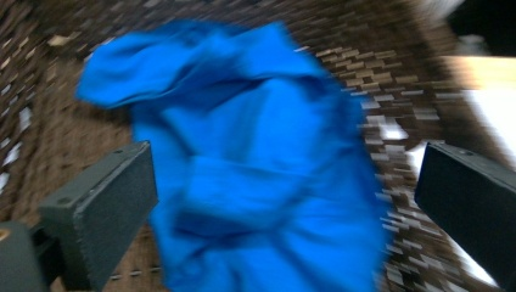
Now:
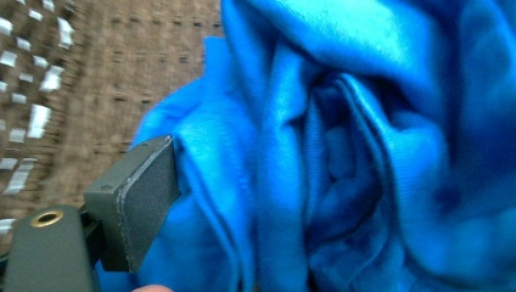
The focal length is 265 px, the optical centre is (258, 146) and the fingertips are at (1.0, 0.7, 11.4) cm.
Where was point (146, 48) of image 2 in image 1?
[86, 127]
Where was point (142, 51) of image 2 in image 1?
[86, 130]
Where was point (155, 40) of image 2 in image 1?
[96, 122]
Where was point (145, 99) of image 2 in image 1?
[87, 164]
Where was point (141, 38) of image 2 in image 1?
[85, 119]
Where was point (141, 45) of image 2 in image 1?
[85, 125]
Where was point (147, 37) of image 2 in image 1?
[90, 118]
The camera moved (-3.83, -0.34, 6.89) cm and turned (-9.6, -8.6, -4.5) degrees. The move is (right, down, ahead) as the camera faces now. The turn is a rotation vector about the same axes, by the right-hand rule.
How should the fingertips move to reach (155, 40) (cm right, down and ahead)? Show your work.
In image 1: (96, 122)
Lens distortion: small
With the camera's turn undone = (96, 122) rotated by (9.6, 8.6, 4.5) degrees = (146, 69)
Disparity in y = 69 − 40 = 29 px
Pixels from centre = 69 − 146 = -77 px
Depth = (focal length × move down − pixels from centre × move ahead) / disparity = (265 × (-0.34) − (-77) × 6.89) / 29 = (-90.1 − (-530.53)) / 29 = 440.43 / 29 = 15.2 cm
Right of the camera = (x − centre x) × depth / focal length = (155 − 258) × 15.2 / 265 = -5.9 cm
Down from the camera = (y − centre y) × depth / focal length = (40 − 146) × 15.2 / 265 = -6.1 cm
Offset = (right, down, depth) − fingertips = (-5.9, -6.1, 15.2) − (1.0, 0.7, 11.4) = (-6.9, -6.8, 3.8) cm
Between the fingers? no
